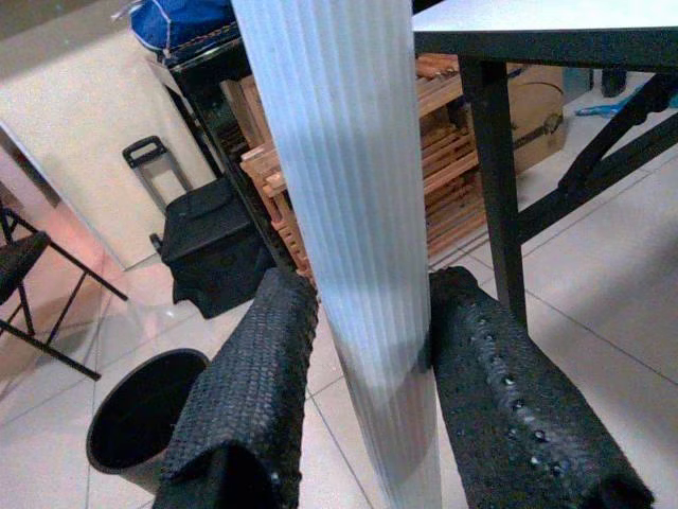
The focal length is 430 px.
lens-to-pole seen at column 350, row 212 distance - 7 cm
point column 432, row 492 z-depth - 12 cm
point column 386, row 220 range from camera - 7 cm
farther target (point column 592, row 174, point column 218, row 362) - point column 592, row 174
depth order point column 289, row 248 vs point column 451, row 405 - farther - point column 289, row 248
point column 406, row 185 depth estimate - 7 cm
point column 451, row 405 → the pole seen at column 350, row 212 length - 4 cm
